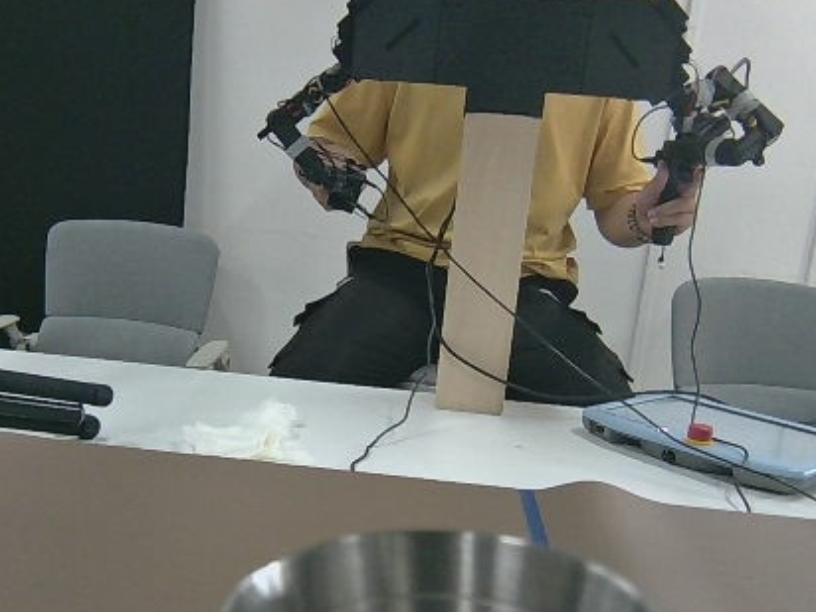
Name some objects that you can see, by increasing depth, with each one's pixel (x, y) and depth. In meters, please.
white crumpled tissue: [270, 430]; 1.042 m
wooden post: [498, 151]; 1.184 m

